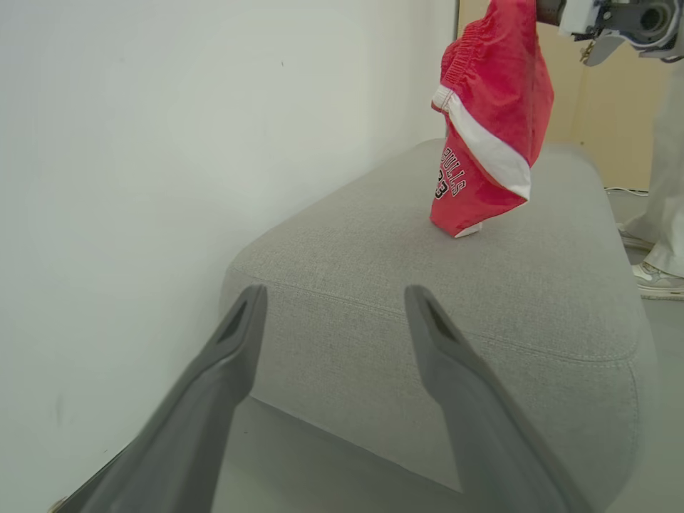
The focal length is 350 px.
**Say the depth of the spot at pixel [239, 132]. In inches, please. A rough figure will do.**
24 in.

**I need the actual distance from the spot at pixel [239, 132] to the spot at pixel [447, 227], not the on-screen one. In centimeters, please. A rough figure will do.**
39 cm.

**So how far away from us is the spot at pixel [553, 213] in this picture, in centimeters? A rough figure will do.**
49 cm.

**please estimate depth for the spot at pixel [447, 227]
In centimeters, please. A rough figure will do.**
43 cm.

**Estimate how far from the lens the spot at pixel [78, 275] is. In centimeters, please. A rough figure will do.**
43 cm.

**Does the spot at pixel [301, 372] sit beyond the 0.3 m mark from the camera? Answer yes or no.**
Yes.

